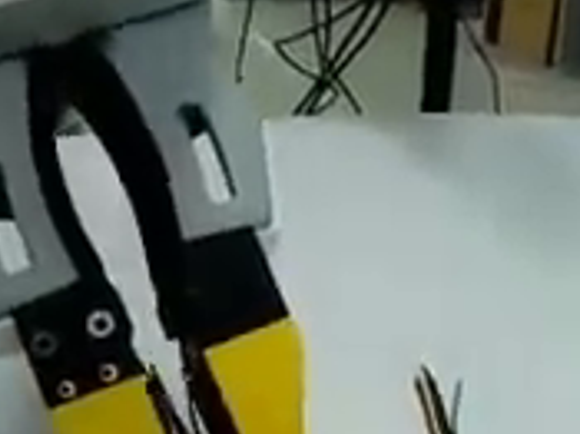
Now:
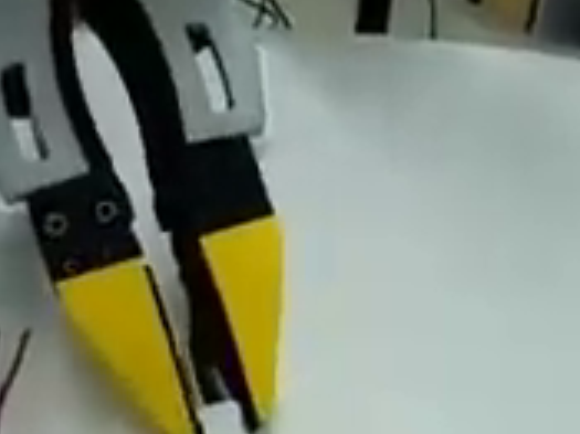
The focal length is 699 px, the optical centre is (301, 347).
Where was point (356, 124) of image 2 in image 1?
[474, 216]
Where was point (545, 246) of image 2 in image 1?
out of view
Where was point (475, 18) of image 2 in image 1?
[496, 58]
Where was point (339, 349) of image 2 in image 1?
[533, 430]
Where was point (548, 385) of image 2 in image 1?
out of view
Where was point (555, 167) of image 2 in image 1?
out of view
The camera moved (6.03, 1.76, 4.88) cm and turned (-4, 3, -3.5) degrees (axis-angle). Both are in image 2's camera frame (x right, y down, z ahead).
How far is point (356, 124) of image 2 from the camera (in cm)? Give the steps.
In image 1: (474, 216)
Lens distortion: too large to triangulate
Depth by eye ~ 36.3 cm
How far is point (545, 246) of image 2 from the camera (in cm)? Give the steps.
In image 1: out of view, so can't triangulate
Depth by eye ~ 27.3 cm
